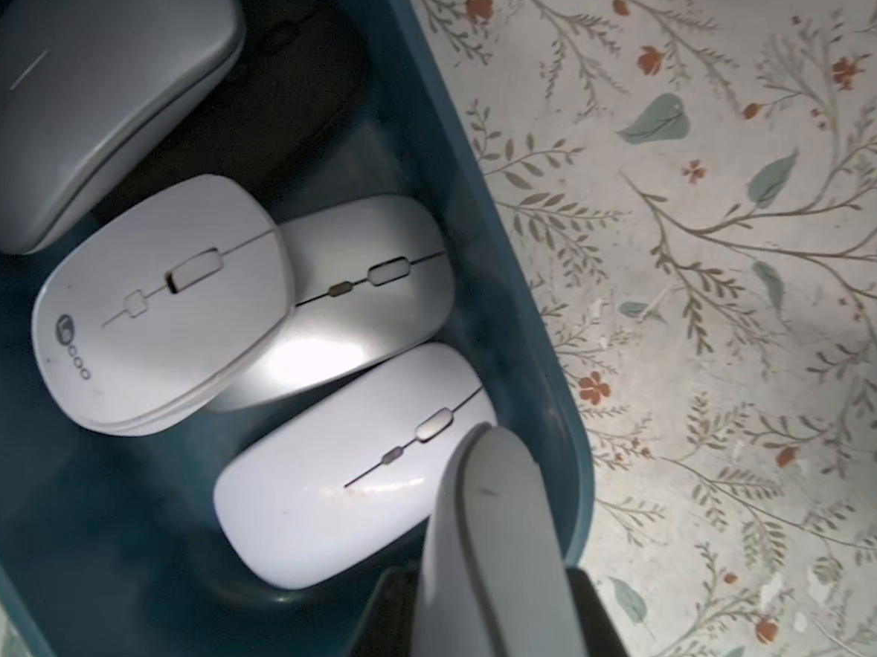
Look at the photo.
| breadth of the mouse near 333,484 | 2.2 inches. |
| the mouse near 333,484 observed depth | 7.1 inches. |
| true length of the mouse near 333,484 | 4.3 inches. |
